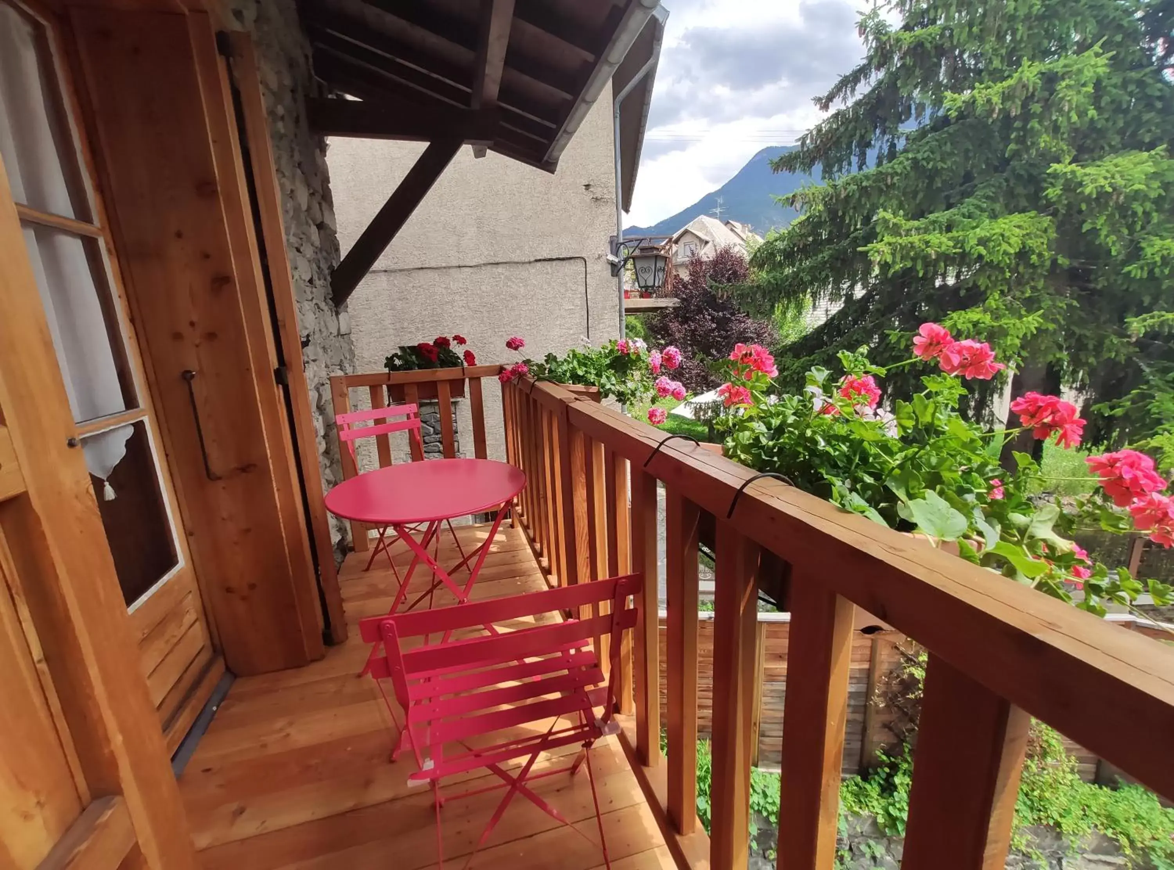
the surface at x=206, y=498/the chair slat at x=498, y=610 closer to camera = the chair slat at x=498, y=610
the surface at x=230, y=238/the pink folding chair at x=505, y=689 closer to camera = the pink folding chair at x=505, y=689
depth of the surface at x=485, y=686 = 100 cm
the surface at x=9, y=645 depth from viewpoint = 71 cm
